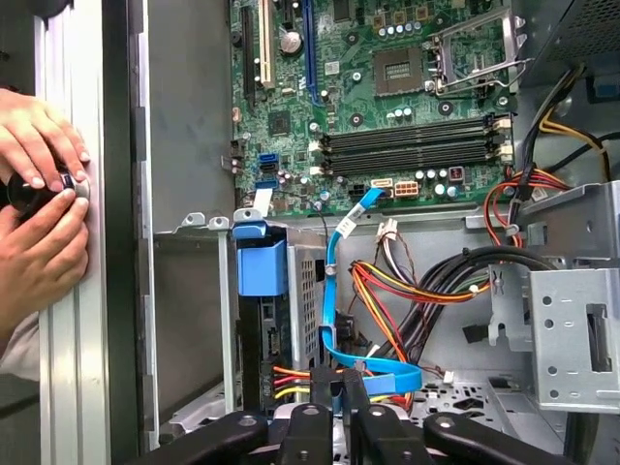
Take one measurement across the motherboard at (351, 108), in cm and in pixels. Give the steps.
True size ≈ 24.7 cm
Edge pixels: (232, 108), (514, 108)
Size in pixels = 514 − 232 = 282 px
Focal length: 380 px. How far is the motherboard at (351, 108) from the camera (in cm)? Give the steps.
Depth = focal length × true size ÷ size in pixels = 380 × 24.7 ÷ 282 = 33.3 cm
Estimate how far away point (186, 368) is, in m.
0.271
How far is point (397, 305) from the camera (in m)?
0.329
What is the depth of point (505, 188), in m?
0.301
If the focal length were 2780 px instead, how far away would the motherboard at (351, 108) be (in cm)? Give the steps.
Depth = focal length × true size ÷ size in pixels = 2780 × 24.7 ÷ 282 = 243.5 cm
